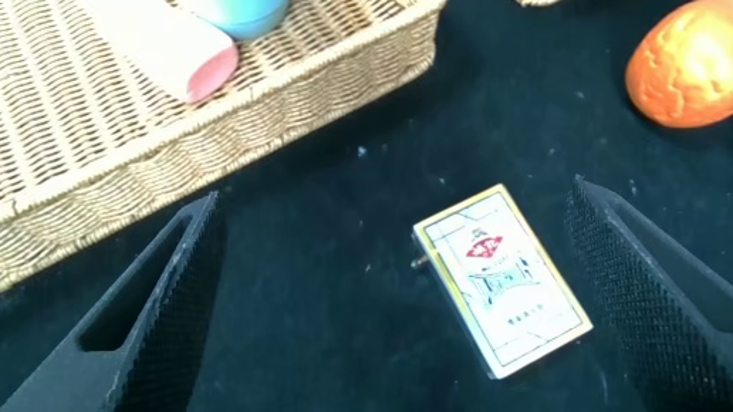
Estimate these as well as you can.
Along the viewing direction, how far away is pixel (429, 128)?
Looking through the camera, pixel (429, 128) is about 315 mm away.
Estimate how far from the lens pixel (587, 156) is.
The z-distance from the camera to pixel (587, 156) is 307 mm.
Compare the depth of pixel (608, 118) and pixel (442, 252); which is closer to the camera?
From the camera's viewpoint, the closer of pixel (608, 118) and pixel (442, 252) is pixel (442, 252).
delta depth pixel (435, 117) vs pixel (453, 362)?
Relative to the camera, pixel (435, 117) is deeper than pixel (453, 362) by 57 mm.
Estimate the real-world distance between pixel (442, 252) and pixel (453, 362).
A straight line from pixel (442, 252) to pixel (453, 362) would be 64 mm long.
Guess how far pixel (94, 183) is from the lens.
The range from the camera to pixel (94, 183) is 239 mm.
